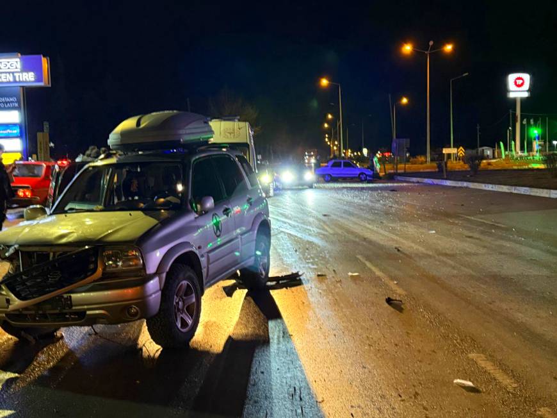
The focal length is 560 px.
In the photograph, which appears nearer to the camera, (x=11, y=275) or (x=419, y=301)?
(x=11, y=275)

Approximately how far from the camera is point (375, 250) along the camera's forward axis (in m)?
10.9

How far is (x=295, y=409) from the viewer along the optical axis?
409 cm

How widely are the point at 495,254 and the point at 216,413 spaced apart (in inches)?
301

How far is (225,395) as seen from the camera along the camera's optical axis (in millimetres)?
4348

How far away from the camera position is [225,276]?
6.48 m

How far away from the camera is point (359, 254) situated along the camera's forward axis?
10.5 m

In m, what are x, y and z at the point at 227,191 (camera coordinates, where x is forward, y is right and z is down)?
(6.91, -0.63, -0.22)

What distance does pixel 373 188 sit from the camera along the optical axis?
31844 millimetres

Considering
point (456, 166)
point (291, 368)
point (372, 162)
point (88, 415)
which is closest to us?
point (88, 415)

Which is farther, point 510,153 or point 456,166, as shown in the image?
point 510,153

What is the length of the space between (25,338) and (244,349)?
7.48ft

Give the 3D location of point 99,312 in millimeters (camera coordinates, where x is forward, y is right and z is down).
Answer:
(4750, -1515, 876)

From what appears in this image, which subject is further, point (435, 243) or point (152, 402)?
point (435, 243)

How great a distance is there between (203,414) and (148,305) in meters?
1.18

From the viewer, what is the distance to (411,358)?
5074 mm

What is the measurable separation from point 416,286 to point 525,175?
2846 cm

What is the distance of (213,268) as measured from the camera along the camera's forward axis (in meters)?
6.08

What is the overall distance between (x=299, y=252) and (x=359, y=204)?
35.3 ft

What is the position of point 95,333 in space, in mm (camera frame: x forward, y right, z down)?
(6062, -1976, 1339)

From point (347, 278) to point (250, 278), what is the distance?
1704 mm

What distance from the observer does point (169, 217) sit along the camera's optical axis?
538cm

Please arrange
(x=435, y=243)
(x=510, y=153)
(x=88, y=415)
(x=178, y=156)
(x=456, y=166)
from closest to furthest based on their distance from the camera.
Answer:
(x=88, y=415) → (x=178, y=156) → (x=435, y=243) → (x=456, y=166) → (x=510, y=153)
